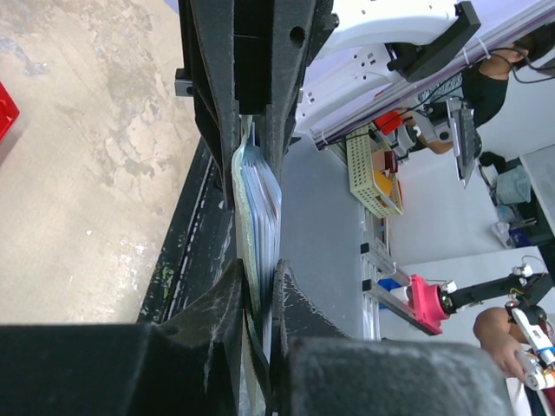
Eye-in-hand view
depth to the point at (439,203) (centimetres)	295
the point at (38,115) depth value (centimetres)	42
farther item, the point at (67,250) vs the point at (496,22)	point at (496,22)
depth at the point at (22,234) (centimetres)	36
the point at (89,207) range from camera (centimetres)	43
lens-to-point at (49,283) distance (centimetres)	37
